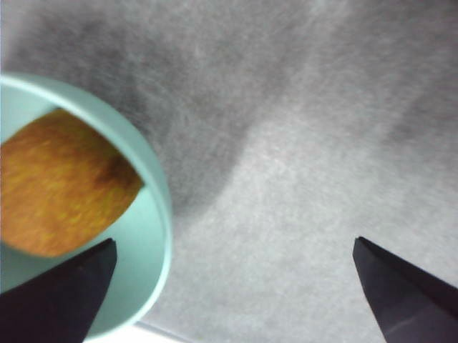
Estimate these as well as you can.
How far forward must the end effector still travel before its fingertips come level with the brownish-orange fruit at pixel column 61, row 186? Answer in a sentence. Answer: Along the gripper's pointing direction, the brownish-orange fruit at pixel column 61, row 186 lies ahead of the fingertips by 8 millimeters.
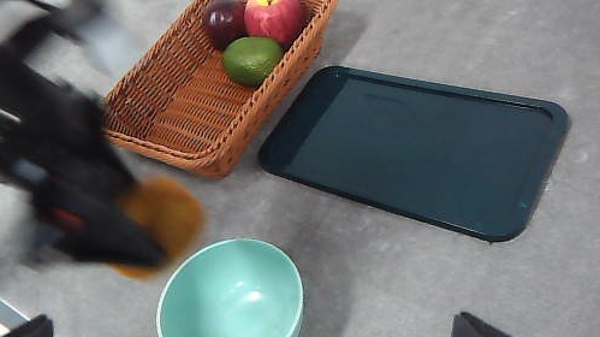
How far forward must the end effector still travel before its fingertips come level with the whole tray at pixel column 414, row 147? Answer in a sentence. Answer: Along the gripper's pointing direction, the whole tray at pixel column 414, row 147 lies ahead of the fingertips by 406 millimeters.
